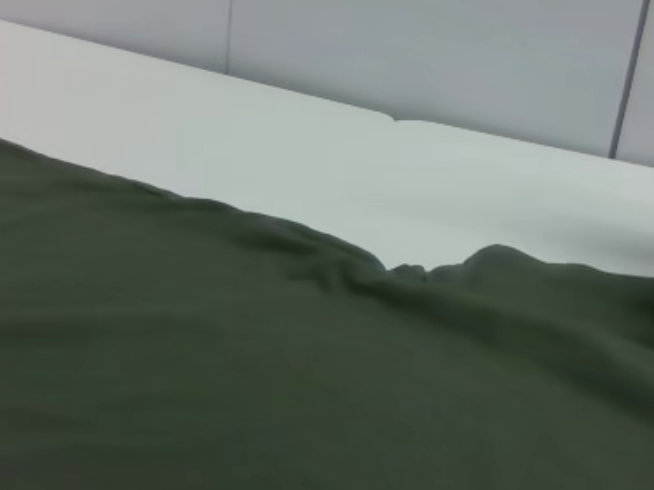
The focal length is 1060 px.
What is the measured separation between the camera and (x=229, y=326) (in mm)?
520

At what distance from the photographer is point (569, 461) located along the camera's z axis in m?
0.437

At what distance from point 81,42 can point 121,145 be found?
349mm

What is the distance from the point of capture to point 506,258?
631 millimetres

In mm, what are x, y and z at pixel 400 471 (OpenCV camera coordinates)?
(29, 89, 416)

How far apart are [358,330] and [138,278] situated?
125 mm

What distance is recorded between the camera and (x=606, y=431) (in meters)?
0.461

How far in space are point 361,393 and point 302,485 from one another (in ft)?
0.261

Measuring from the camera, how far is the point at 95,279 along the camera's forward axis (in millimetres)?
558

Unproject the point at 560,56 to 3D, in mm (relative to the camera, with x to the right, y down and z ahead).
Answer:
(190, -153, 887)

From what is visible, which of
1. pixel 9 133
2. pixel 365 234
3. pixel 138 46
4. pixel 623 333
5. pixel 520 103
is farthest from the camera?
pixel 138 46

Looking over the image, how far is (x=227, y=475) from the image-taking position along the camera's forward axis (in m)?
0.401

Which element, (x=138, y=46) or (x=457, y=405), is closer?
(x=457, y=405)

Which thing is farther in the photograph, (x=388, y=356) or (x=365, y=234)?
(x=365, y=234)

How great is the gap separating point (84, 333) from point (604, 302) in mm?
280

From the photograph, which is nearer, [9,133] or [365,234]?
[365,234]

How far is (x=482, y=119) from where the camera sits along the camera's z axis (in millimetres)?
933

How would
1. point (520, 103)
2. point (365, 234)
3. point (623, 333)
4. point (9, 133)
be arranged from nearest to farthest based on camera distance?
point (623, 333) < point (365, 234) < point (9, 133) < point (520, 103)

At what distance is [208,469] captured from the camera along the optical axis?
1.323 feet

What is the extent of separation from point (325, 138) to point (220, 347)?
0.391 m

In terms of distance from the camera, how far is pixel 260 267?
596 millimetres

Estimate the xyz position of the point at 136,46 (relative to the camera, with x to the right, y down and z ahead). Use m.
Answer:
(-0.193, -0.202, 1.083)

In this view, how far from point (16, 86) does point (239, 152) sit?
0.238 metres
